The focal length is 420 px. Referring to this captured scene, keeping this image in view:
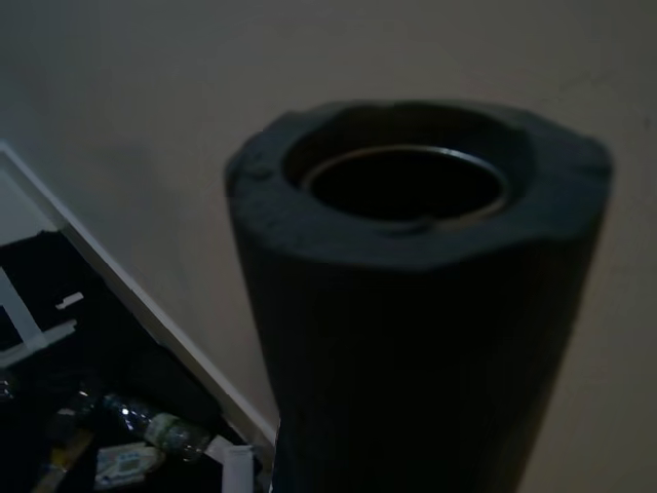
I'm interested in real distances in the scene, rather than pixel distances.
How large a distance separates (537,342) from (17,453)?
782mm

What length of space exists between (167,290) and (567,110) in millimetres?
649

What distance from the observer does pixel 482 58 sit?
0.259 m

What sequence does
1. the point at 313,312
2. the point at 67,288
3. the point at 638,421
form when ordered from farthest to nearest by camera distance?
1. the point at 67,288
2. the point at 638,421
3. the point at 313,312

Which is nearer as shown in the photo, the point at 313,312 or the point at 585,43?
the point at 313,312

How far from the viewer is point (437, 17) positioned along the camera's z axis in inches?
10.47

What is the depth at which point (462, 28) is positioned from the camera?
0.259 metres

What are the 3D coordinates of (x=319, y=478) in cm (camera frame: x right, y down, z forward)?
(-0.2, 4.9, 8.8)

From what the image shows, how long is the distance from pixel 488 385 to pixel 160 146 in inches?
20.85

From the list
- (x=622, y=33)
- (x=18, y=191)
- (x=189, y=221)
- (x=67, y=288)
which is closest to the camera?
(x=622, y=33)

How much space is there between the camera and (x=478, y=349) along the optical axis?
0.315 feet

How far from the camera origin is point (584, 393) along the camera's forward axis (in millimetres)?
307

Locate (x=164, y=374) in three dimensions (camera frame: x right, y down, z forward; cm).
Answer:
(-29.8, 23.5, 75.2)

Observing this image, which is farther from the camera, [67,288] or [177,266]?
[67,288]

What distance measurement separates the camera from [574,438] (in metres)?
0.327

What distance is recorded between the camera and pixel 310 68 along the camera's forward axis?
34.3cm

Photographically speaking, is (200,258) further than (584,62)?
Yes

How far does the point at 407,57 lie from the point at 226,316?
0.450 meters

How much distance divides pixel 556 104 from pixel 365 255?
217mm

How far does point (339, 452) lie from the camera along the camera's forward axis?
0.309ft

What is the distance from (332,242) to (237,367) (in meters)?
0.618

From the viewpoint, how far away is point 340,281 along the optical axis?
3.12 inches

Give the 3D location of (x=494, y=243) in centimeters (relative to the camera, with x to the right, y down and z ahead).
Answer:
(2.9, 0.0, 7.4)
